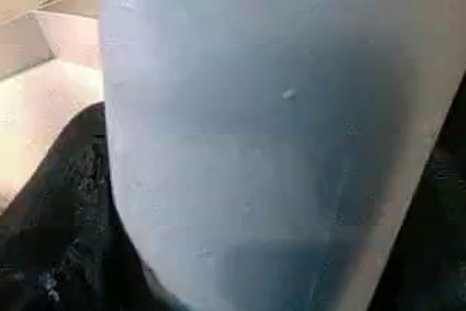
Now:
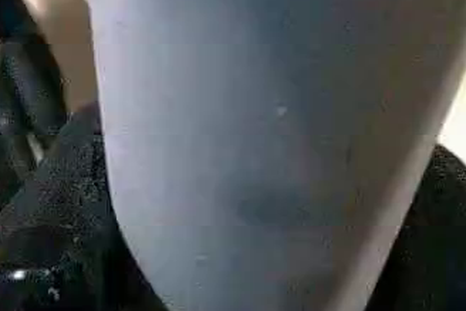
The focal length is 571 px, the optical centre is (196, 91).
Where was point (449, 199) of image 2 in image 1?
on the gripper
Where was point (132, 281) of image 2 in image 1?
on the gripper
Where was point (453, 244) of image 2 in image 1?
on the gripper
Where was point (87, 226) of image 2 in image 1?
on the gripper
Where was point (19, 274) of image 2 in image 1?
on the gripper
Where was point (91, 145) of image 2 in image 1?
on the gripper
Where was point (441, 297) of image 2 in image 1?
on the gripper
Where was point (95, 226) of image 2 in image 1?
on the gripper
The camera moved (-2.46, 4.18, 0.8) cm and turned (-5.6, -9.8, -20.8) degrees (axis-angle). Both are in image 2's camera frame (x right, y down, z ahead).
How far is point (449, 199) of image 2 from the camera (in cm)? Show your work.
Same point in image 1: it moves with the camera, so can't triangulate
Depth ≈ 7.1 cm
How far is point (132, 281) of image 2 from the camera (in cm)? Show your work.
Same point in image 1: it moves with the camera, so can't triangulate
Depth ≈ 7.4 cm
